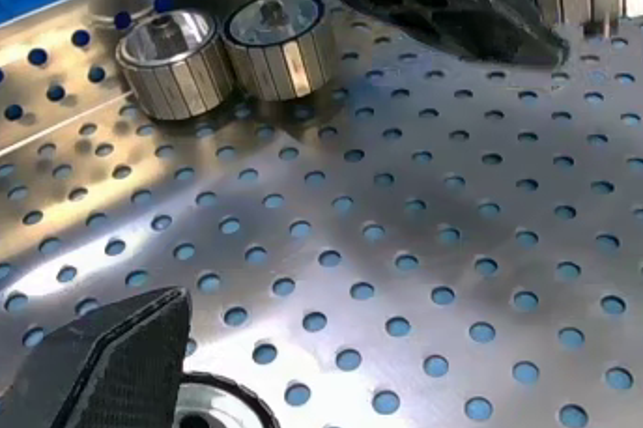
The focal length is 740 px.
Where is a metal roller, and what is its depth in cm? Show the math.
Location: (279, 38)
Endpoints: (232, 61), (332, 31)
Apparent span = √((332 − 232)² + (61 − 31)²) = 104 px
Real span ≈ 3.4 cm
Distance = focal length × real span / apparent span = 740 × 3.4 / 104 = 24.2 cm
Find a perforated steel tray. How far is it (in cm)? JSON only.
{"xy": [453, 262], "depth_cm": 19.9}
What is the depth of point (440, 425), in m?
0.167
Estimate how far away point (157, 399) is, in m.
0.088
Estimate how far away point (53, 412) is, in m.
0.067
